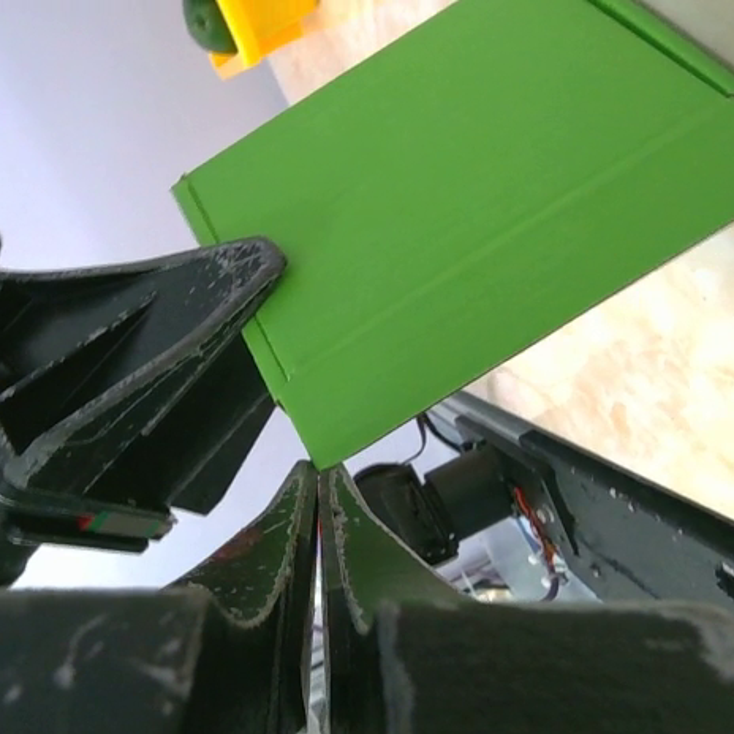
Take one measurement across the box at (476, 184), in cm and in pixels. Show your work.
Real size ≈ 12.1 cm
Edges: (255, 320), (698, 49)
Apparent size = √((698 − 255)² + (320 − 49)²) = 519 px
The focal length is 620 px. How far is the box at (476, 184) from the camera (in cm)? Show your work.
Depth = focal length × real size / apparent size = 620 × 12.1 / 519 = 14.5 cm
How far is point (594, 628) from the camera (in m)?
0.033
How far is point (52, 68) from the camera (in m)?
0.702
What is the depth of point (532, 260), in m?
0.136
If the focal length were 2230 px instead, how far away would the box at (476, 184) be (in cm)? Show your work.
Depth = focal length × real size / apparent size = 2230 × 12.1 / 519 = 52.0 cm
